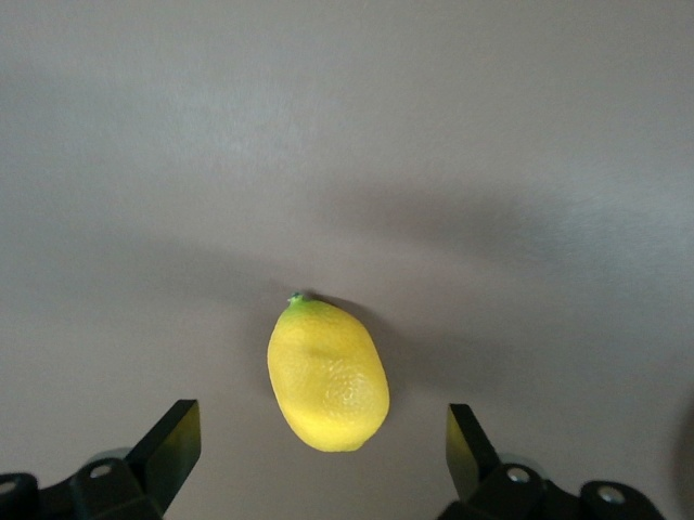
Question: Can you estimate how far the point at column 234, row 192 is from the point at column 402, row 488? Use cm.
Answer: 22.7

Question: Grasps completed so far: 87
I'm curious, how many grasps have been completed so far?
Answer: So far, 87 grasps have been completed.

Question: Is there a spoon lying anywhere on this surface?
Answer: No, there is no spoon in view.

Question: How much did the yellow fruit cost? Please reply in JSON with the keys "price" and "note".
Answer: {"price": null, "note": "The photo can't show what the fruit cost."}

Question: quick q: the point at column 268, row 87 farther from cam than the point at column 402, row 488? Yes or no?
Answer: no

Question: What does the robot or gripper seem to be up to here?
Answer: It looks like the open gripper is lining up to pick up a lemon.

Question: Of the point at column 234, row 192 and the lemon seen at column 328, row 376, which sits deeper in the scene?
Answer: point at column 234, row 192

